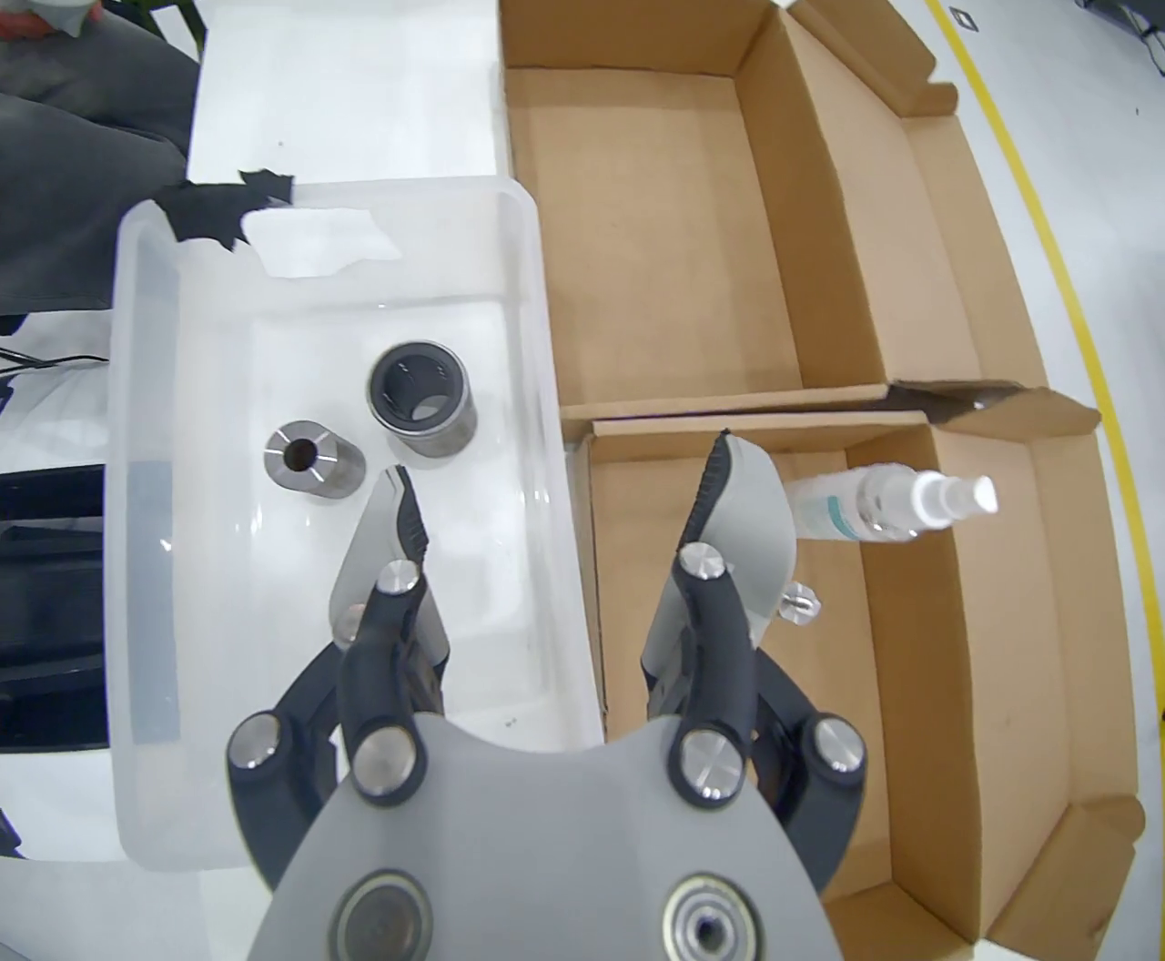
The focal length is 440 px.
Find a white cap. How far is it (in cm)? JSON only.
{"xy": [940, 499], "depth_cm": 18.2}
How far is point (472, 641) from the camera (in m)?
0.272
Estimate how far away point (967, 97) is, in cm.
129.3
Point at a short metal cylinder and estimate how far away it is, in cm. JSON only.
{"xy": [305, 459], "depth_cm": 23.8}
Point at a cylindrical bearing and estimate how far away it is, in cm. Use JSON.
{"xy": [419, 389], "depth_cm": 24.9}
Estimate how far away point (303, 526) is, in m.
0.270
